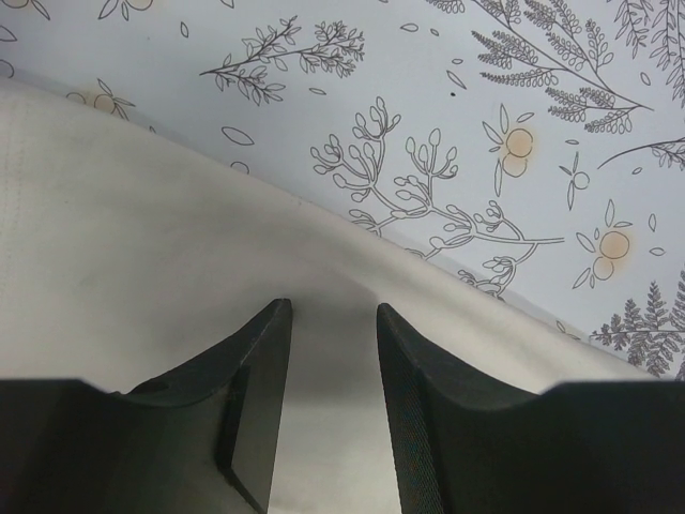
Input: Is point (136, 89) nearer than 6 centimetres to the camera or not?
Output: Nope.
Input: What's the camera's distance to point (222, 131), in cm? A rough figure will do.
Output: About 14 centimetres.
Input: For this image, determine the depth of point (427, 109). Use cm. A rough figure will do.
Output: About 15 centimetres.
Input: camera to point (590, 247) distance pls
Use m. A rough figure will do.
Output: About 0.16 metres.
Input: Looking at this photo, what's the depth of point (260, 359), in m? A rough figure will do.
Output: About 0.10 metres.
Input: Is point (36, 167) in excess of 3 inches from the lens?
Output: Yep.
